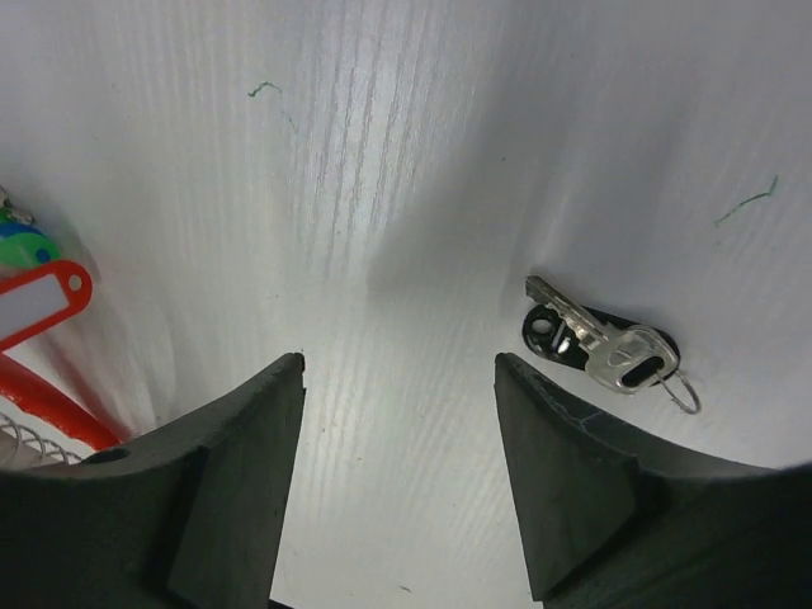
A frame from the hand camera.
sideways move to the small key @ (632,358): 0.073 m to the right
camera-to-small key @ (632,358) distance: 0.154 m
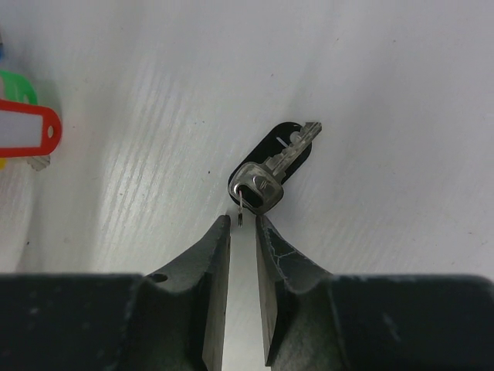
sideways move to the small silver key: 0.007 m to the right
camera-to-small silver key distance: 0.144 m
